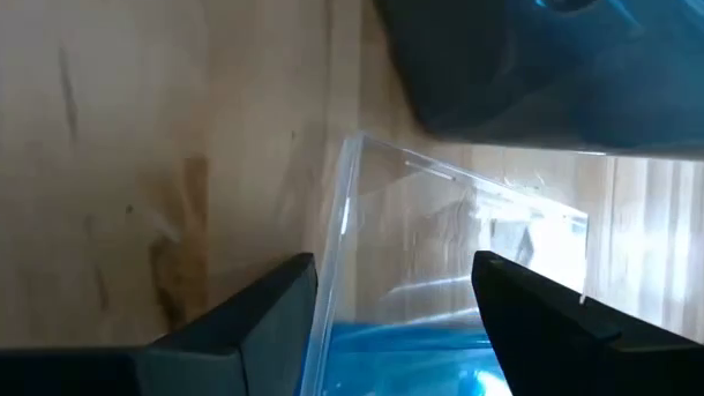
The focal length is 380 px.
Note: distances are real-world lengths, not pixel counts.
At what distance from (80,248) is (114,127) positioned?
0.024m

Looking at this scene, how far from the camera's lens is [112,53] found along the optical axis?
7.4 cm

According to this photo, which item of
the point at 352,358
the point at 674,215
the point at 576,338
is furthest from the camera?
the point at 674,215

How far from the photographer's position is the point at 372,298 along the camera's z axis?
0.367ft

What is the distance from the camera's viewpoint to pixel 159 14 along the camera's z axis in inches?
3.07

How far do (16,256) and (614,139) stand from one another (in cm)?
12.2

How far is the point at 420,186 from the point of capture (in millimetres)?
120

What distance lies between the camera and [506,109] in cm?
9.6

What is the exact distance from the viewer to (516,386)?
3.19 inches

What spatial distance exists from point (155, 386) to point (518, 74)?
0.093m

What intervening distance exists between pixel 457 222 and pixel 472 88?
4.9cm

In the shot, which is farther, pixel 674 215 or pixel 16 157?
pixel 674 215

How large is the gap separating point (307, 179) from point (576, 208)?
14.4 centimetres

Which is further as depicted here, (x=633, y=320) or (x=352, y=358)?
(x=352, y=358)

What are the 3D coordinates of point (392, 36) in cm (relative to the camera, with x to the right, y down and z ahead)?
(1.2, -4.8, 11.0)

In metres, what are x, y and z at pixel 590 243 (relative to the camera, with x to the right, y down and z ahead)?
(0.121, 0.023, 0.186)

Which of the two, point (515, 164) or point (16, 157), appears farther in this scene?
point (515, 164)

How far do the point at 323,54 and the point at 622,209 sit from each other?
19.7cm

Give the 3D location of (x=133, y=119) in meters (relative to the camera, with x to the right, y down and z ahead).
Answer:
(-0.044, -0.016, 0.076)

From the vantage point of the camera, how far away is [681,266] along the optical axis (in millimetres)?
267

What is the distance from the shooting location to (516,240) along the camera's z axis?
151mm

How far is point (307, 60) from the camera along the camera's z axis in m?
0.096

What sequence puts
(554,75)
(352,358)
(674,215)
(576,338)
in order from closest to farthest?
1. (576,338)
2. (554,75)
3. (352,358)
4. (674,215)
